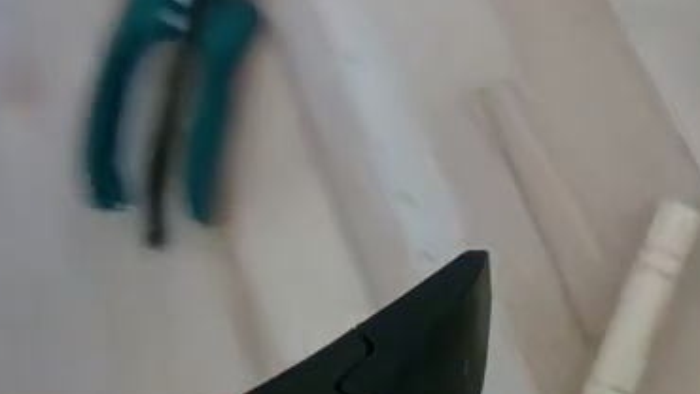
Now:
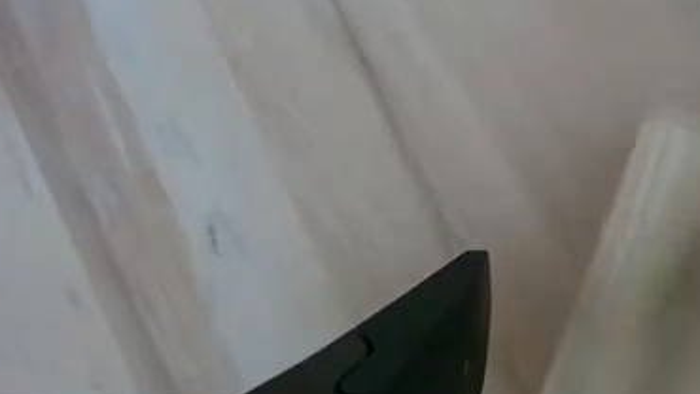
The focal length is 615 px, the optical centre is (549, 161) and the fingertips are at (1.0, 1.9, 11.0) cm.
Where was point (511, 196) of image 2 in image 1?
[588, 239]
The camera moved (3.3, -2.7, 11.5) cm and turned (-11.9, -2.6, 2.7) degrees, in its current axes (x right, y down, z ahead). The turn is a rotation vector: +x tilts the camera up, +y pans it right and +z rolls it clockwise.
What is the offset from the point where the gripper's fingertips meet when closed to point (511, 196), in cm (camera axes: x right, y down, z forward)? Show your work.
Same point in image 1: (588, 239)
Lens distortion: small
With the camera's turn undone = (588, 239) rotated by (11.9, 2.6, -2.7) degrees = (617, 108)
Parallax in x = 617 - 511 = 106 px
Pixels from centre = 617 - 549 = 68 px
Depth = (focal length × move right - pixels from centre × move ahead) / parallax = (615 × 3.3 - 68 × 11.5) / 106 = (2029.5 - 782) / 106 = 1247.5 / 106 = 11.8 cm
Right of the camera = (x - centre x) × depth / focal length = (511 - 549) × 11.8 / 615 = -0.7 cm
Down from the camera = (y - centre y) × depth / focal length = (196 - 161) × 11.8 / 615 = 0.7 cm
From the fingertips = (right, down, depth) - fingertips = (-0.7, 0.7, 11.8) - (1.0, 1.9, 11.0) = (-1.7, -1.2, 0.8) cm
Between the fingers? maybe
